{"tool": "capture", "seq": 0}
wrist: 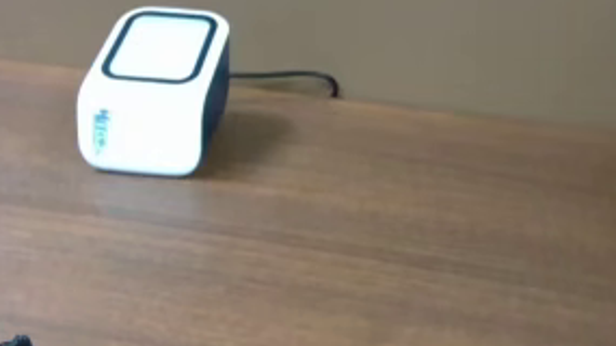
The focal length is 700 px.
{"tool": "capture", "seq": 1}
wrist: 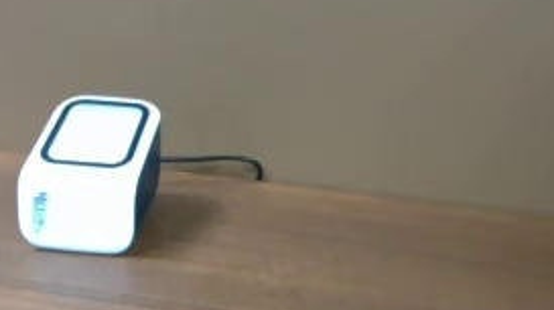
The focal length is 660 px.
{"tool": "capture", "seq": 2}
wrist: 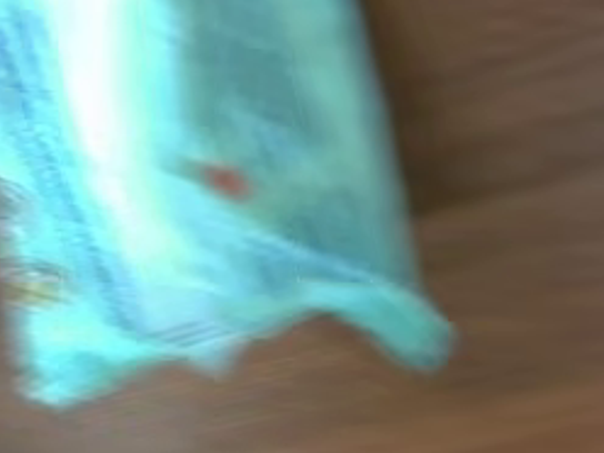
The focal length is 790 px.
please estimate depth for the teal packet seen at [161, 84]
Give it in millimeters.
roughly 141 mm
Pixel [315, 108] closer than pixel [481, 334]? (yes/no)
yes
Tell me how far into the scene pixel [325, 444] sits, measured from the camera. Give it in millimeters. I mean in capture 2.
roughly 189 mm
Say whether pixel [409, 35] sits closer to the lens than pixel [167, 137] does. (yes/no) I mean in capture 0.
no
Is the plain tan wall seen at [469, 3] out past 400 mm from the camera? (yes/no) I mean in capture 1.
yes
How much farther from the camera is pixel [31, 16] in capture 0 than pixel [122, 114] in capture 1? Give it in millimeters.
128 mm
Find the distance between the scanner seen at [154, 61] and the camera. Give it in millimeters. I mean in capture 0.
roughly 523 mm
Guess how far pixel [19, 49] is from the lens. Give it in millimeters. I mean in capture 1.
roughly 648 mm
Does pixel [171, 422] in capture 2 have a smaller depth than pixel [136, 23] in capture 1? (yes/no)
yes
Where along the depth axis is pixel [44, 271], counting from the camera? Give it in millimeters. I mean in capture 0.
roughly 424 mm
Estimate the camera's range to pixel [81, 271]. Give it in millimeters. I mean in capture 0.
roughly 425 mm
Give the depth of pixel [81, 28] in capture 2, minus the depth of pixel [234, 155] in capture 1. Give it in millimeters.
-516 mm
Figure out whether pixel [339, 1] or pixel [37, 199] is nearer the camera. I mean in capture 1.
pixel [37, 199]
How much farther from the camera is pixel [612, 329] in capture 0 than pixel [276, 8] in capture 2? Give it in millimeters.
236 mm
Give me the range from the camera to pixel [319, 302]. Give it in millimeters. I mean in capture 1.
roughly 461 mm
